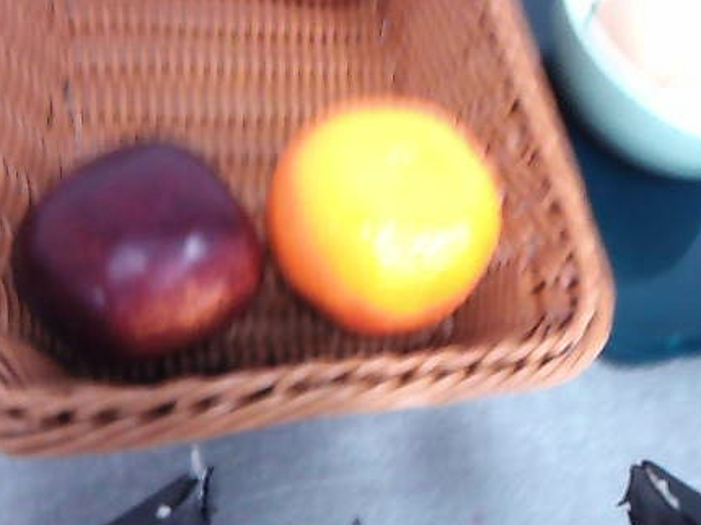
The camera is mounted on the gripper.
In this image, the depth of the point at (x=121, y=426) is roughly 18 centimeters.
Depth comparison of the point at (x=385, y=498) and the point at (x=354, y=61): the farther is the point at (x=354, y=61).
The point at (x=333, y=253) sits 22 centimeters from the camera.
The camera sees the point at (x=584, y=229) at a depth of 24 centimeters.
